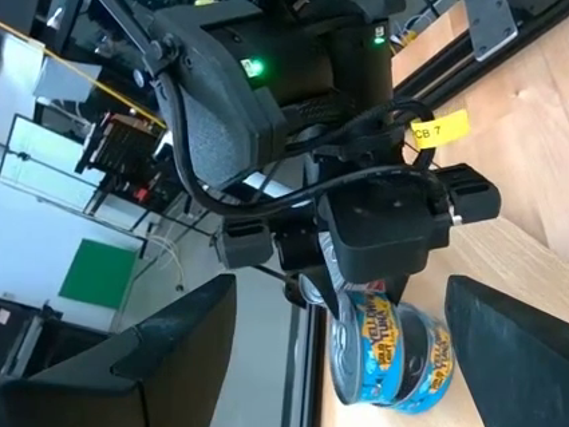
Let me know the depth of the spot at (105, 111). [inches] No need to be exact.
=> approx. 86 inches
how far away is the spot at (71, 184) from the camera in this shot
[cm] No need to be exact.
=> approx. 450 centimeters
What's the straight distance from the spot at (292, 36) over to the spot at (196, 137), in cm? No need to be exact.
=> approx. 6 centimeters
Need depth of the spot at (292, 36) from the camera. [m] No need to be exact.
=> approx. 0.20 meters
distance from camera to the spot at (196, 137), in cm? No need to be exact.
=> approx. 19 centimeters
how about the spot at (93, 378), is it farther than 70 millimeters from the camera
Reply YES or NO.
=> NO
